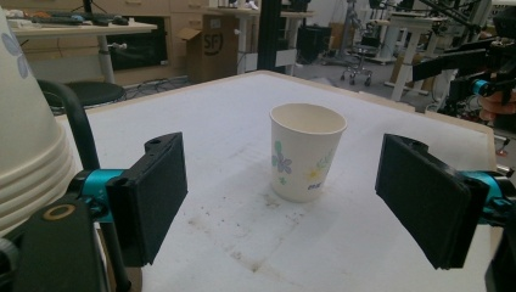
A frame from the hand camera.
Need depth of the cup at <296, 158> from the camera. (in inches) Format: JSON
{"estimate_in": 9.2}
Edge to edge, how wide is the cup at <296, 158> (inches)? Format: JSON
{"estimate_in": 2.2}
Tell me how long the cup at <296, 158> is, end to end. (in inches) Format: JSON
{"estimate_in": 3.9}
